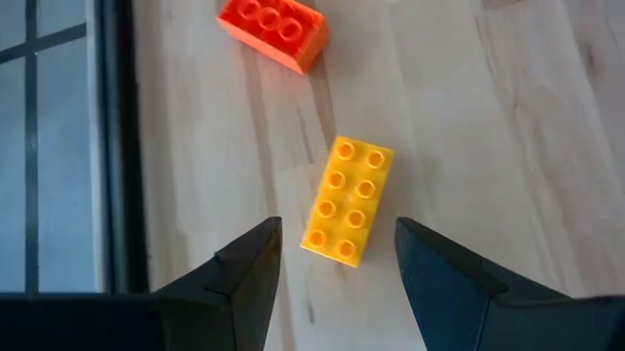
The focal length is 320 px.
### I need to know whether the yellow block @ x=347, y=199 is narrow enough for fingers that open to 3in. Is it? Write 1 for yes and 0 for no.
1

### With the yellow block @ x=347, y=199 as the fixed target, is the orange-red block @ x=274, y=30 moved down or up in the image?
Down.

